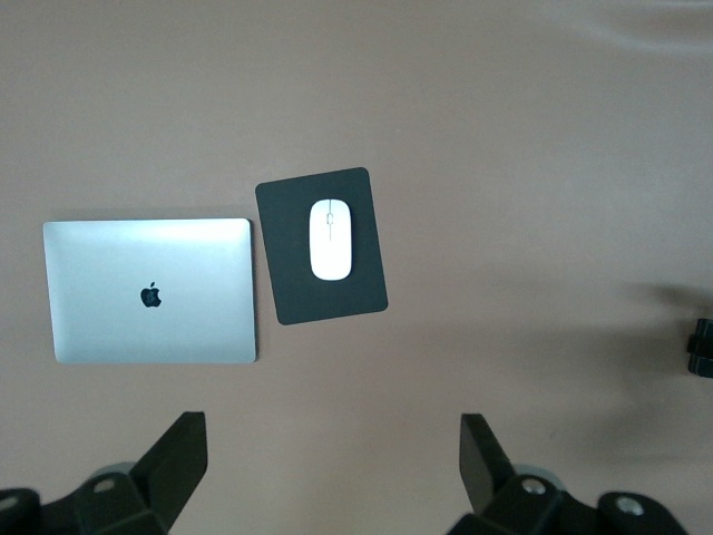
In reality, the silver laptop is 21 cm wide.
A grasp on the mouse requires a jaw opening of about 6 cm.
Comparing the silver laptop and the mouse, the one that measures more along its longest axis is the silver laptop.
